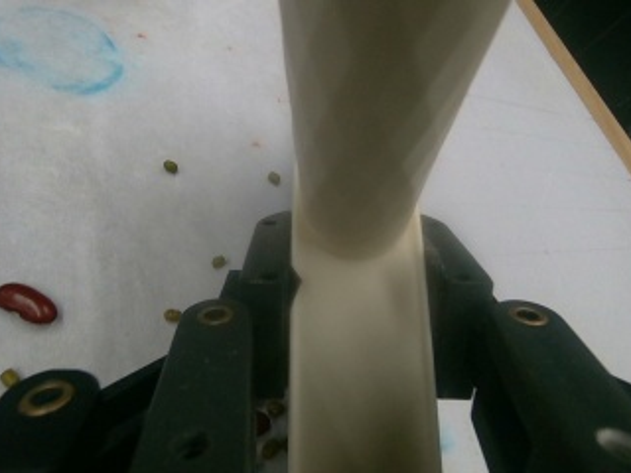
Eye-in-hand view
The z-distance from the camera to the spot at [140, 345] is 12.8 centimeters.
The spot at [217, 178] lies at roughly 17.0 centimeters from the camera.
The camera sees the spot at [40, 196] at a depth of 13.8 centimeters.
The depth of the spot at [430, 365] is 7.7 centimeters.
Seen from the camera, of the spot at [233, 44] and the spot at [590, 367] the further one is the spot at [233, 44].
